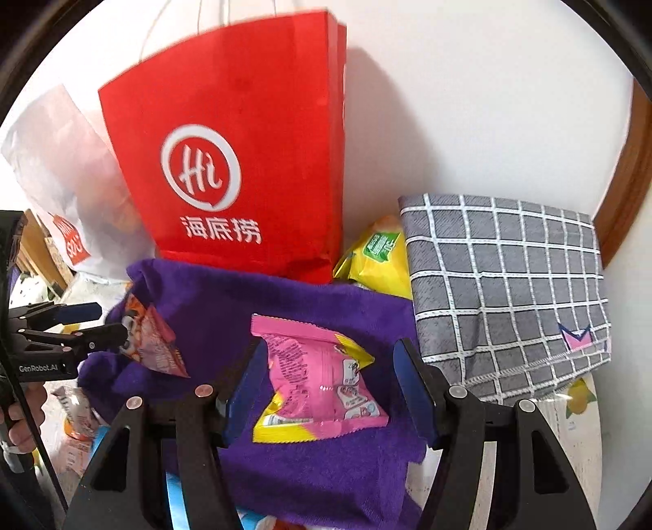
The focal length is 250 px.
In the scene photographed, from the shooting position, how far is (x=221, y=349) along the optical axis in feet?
0.762

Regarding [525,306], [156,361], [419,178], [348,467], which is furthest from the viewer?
[419,178]

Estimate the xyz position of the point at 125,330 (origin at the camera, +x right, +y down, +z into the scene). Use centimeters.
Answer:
(-16.8, 4.3, 15.1)

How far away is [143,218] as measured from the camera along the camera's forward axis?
228 millimetres

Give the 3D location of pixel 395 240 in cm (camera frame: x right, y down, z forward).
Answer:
(7.1, -4.0, 26.7)

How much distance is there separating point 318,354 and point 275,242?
0.367 feet

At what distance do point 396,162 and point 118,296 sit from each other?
1.409 ft

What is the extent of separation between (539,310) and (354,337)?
22.0 centimetres

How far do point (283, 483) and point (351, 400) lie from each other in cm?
9.5

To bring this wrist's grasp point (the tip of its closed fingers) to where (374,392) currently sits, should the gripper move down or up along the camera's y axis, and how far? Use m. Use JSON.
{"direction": "down", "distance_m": 0.063}

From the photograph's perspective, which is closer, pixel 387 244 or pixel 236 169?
pixel 236 169

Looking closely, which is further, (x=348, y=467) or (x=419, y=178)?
(x=419, y=178)

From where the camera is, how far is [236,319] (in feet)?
0.837

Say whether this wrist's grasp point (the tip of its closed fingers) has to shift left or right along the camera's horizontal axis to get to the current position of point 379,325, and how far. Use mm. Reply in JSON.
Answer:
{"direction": "right", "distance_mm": 45}

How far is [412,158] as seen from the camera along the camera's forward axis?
0.264 meters

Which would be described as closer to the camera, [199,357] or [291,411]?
[291,411]

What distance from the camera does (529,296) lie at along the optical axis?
0.727ft

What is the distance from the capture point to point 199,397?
0.066m

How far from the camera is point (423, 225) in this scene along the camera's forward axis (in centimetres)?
24.8

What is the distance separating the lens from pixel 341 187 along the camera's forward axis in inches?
10.93

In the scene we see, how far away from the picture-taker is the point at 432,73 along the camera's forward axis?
0.184m

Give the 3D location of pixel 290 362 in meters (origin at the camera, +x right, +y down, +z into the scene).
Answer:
(-0.031, 0.064, 0.180)

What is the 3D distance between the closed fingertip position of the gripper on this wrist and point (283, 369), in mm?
77

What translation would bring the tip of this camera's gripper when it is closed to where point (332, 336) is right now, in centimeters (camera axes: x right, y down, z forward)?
(0.0, 1.0, 6.5)

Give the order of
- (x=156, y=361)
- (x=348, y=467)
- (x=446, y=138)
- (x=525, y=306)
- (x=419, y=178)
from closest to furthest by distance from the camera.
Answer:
(x=348, y=467)
(x=156, y=361)
(x=525, y=306)
(x=446, y=138)
(x=419, y=178)

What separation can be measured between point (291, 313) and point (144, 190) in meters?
0.207

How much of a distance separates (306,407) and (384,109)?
11.47 inches
